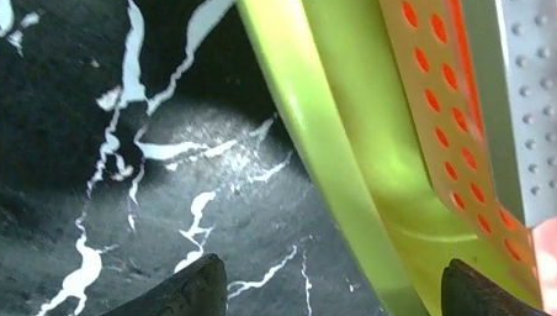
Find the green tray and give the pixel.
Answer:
[319,90]

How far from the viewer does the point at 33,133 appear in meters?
0.156

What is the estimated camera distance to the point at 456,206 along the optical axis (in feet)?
0.574

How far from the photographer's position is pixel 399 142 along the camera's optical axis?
183mm

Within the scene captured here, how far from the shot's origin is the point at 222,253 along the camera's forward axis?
0.637 ft

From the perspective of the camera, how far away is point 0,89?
149 millimetres

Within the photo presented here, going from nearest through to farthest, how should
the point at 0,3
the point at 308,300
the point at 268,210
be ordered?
the point at 0,3, the point at 268,210, the point at 308,300

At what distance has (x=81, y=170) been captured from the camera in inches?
6.48

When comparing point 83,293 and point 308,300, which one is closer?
point 83,293

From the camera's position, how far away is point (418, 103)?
16.4 cm

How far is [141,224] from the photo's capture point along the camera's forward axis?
0.178 metres

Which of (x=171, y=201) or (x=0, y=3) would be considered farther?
(x=171, y=201)

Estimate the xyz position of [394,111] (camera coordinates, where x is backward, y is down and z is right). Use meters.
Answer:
(-0.179, -0.015, 0.040)

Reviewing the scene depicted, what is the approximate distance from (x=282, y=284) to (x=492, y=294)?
113 millimetres

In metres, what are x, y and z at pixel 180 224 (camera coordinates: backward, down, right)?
(-0.183, 0.023, -0.032)

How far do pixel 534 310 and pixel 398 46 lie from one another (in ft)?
0.293

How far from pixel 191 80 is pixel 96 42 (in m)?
0.027
